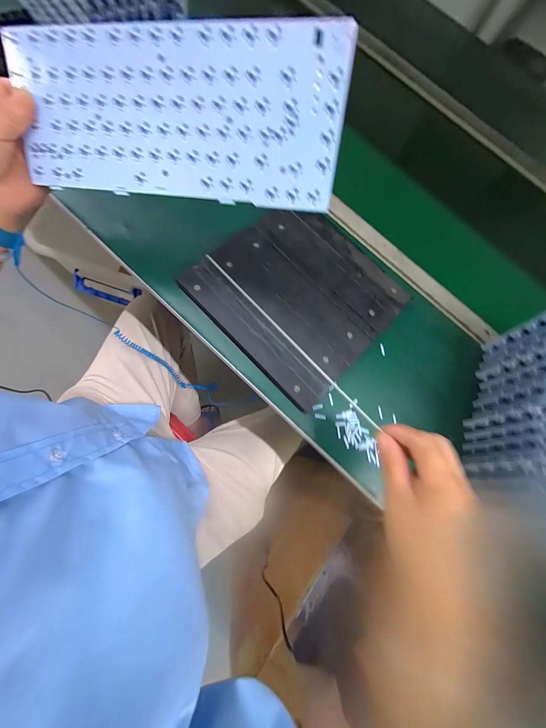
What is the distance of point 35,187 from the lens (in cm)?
28.1

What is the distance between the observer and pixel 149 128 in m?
0.236

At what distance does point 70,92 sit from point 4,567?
374mm

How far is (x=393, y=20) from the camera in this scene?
808mm

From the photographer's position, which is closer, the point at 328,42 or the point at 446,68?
the point at 328,42

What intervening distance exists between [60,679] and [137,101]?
40.3 cm

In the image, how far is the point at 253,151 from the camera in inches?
8.93

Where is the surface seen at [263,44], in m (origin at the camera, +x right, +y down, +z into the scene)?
(-0.008, -0.251, 0.203)

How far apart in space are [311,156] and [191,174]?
0.366ft

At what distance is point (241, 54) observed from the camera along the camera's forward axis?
0.682 feet

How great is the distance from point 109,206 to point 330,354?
1.298ft

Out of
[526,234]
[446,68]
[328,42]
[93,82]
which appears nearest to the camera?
[328,42]

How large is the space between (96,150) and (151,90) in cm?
7.6

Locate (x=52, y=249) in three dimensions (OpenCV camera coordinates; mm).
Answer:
(-612, -318, 718)

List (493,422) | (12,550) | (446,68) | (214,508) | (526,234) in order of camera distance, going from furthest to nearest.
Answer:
(446,68)
(526,234)
(214,508)
(493,422)
(12,550)

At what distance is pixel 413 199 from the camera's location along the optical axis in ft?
1.768

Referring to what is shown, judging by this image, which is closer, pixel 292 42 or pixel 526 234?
pixel 292 42

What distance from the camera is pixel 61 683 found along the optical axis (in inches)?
5.03

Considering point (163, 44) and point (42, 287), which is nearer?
point (163, 44)

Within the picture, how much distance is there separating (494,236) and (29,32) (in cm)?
104.1

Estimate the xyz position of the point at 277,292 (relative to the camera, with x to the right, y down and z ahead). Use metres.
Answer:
(0.007, -0.100, 0.364)

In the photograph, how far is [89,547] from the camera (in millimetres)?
180

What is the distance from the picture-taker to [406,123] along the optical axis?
637 mm
